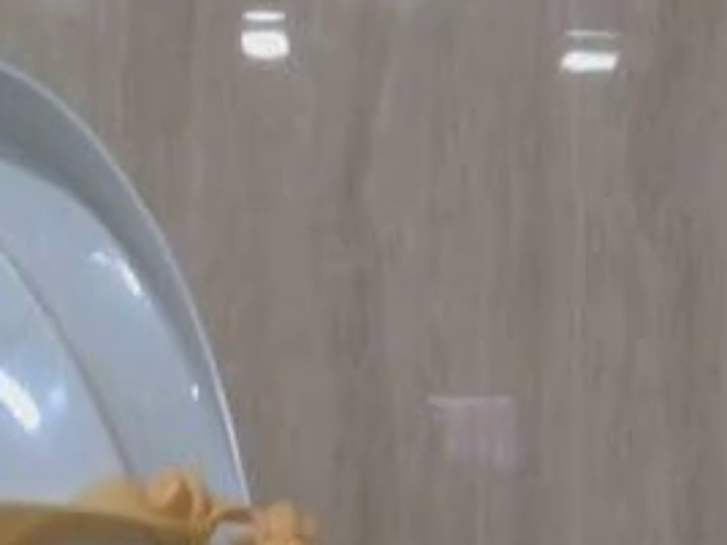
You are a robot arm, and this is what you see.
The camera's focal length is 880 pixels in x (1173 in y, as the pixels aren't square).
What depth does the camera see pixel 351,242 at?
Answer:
0.566 m
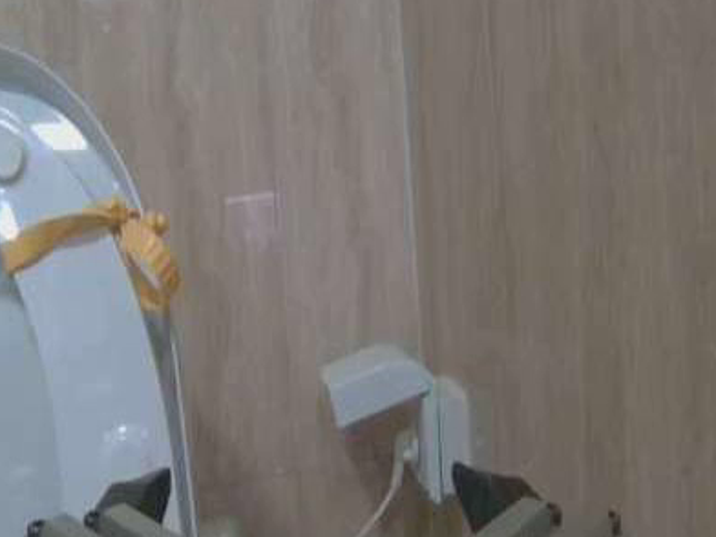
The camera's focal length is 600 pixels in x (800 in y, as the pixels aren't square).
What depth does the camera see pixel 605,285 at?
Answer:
0.456 m
